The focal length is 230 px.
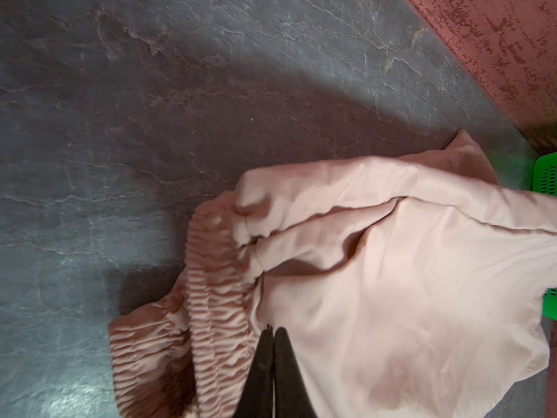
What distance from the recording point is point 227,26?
180 mm

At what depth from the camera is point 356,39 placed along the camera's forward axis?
0.821 ft

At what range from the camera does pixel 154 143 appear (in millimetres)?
155

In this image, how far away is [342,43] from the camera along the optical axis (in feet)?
0.79

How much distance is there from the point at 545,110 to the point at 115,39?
695mm

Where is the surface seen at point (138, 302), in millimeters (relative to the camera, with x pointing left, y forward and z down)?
(91, 151, 56)

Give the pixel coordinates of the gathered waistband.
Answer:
(218, 289)

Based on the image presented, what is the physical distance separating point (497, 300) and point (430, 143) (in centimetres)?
19.7

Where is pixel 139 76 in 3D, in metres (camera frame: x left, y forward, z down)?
(0.090, 0.150, -0.080)

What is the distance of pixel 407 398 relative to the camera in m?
0.19

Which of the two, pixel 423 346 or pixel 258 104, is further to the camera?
pixel 423 346

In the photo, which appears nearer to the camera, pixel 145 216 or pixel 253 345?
pixel 253 345

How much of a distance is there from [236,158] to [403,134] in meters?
0.22

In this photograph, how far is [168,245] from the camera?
160mm

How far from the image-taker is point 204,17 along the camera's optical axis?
0.17 metres

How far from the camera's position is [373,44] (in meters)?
0.26

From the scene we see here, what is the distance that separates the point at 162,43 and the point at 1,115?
96mm

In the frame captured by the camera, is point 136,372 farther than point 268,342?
Yes
